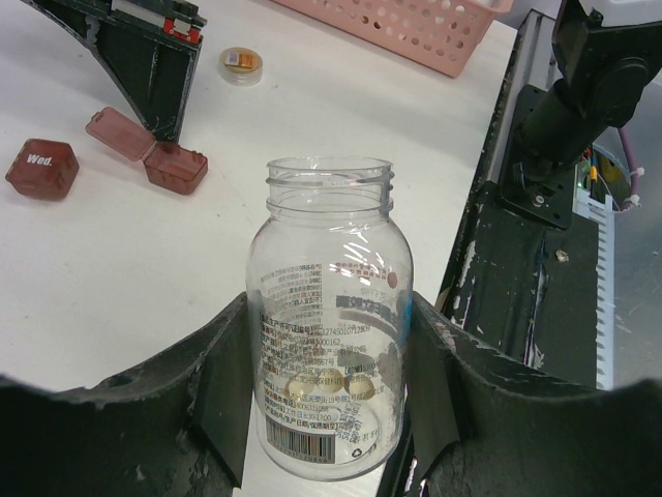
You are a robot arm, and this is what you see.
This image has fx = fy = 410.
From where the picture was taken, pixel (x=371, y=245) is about 10.7 cm away.
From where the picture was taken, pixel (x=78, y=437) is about 4.7 cm away.
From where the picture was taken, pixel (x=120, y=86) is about 26.8 cm away.
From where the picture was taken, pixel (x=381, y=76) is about 42.7 cm away.
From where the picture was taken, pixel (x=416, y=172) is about 36.2 cm away.
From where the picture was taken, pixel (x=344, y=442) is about 11.3 cm away.
